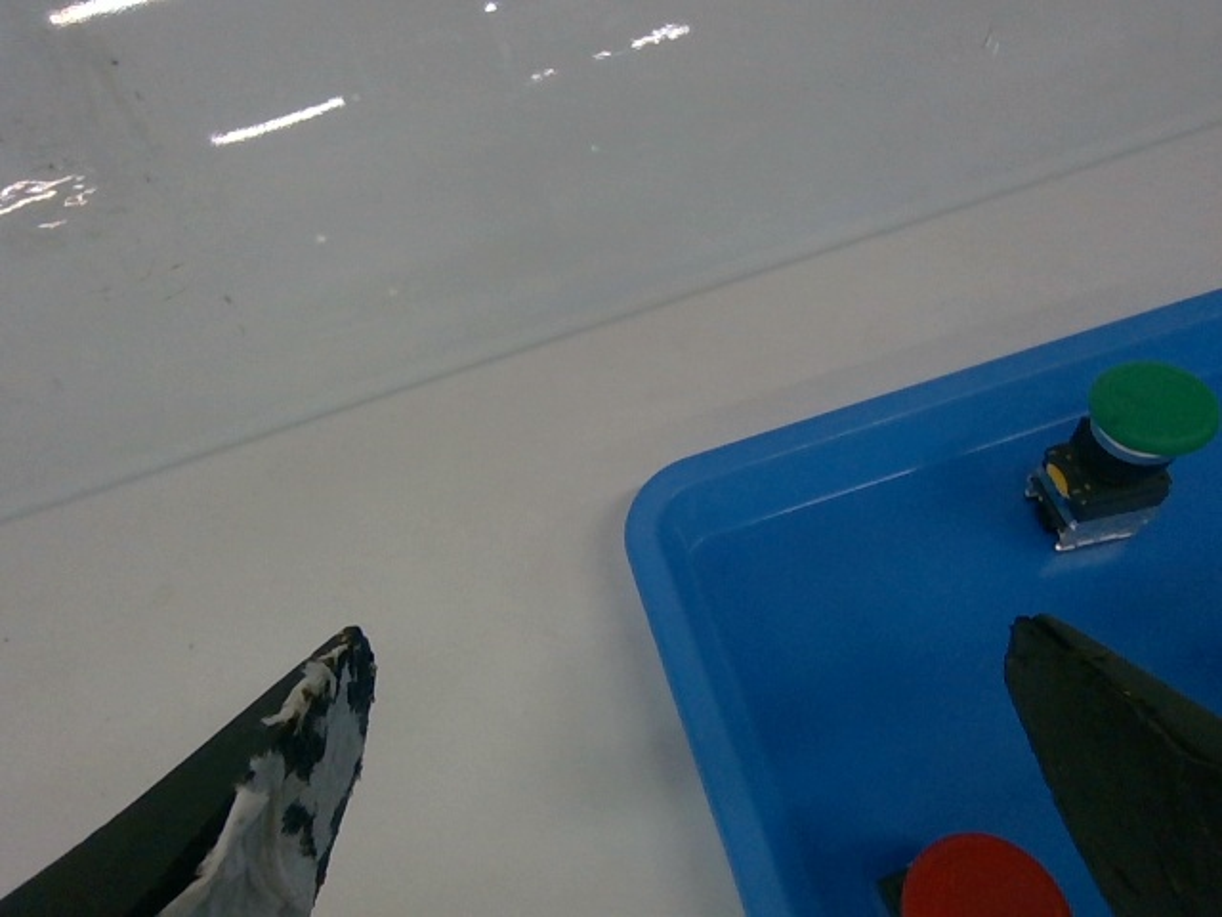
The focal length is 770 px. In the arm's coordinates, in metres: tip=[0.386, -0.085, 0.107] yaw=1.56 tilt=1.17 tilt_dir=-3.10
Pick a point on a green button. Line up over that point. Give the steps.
Green button: pixel (1156, 409)
Spot straight below the gripper: (738, 870)
Error right in the picture ~ 0.152 m
Error up in the picture ~ 0.123 m
Picture right, in the arm's axes = (cos(yaw), sin(yaw)) = (cos(1.56), sin(1.56)) = (0.011, 1.000)
Picture up, in the arm's axes = (-sin(yaw), cos(yaw)) = (-1.000, 0.011)
Move = error right * picture right + error up * picture up = 0.152 * (0.011, 1.000) + 0.123 * (-1.000, 0.011) = (-0.121, 0.153) m
Goal = tip + move = (0.386, -0.085) + (-0.121, 0.153) = (0.265, 0.068) m
Distance to move = sqrt((-0.121)**2 + 0.153**2) = 0.195 m
Lined up already (within 0.02 m)? 0.195 >= 0.02, so no
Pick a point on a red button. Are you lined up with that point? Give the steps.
Red button: pixel (974, 874)
Spot straight below the gripper: (738, 870)
Error right in the picture ~ 0.058 m
Error up in the picture ~ -0.010 m
Picture right, in the arm's axes = (cos(yaw), sin(yaw)) = (cos(1.56), sin(1.56)) = (0.011, 1.000)
Picture up, in the arm's axes = (-sin(yaw), cos(yaw)) = (-1.000, 0.011)
Move = error right * picture right + error up * picture up = 0.058 * (0.011, 1.000) + (-0.010) * (-1.000, 0.011) = (0.011, 0.058) m
Goal = tip + move = (0.386, -0.085) + (0.011, 0.058) = (0.397, -0.027) m
Distance to move = sqrt(0.011**2 + 0.058**2) = 0.059 m
Lined up (within 0.02 m)? 0.059 >= 0.02, so no
